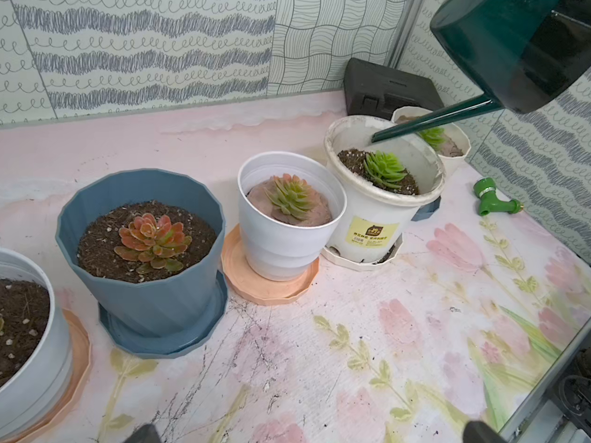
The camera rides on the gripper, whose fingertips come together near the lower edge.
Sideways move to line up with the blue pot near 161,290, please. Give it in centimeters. left by 12.5cm
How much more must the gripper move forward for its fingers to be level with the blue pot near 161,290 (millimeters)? 161mm
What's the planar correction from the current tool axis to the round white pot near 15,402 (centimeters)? left by 20.3cm and down by 9.0cm
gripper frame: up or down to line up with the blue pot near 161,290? down
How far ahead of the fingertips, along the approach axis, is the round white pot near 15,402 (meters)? 0.090m
